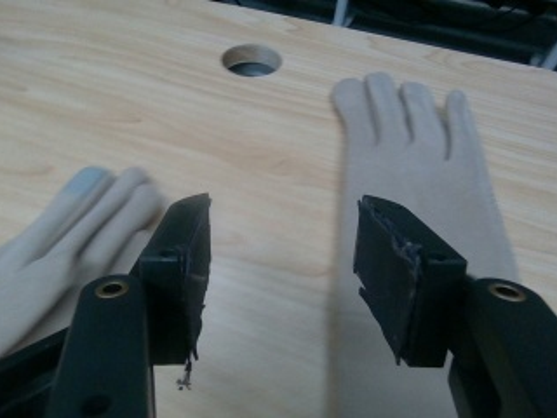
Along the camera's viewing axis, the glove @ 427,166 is 0.220 m out.
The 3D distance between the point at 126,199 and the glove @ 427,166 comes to 0.167 m.
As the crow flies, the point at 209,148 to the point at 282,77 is 0.097 m.
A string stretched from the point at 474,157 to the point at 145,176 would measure 0.191 m.
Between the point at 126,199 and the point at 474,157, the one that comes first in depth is the point at 126,199.
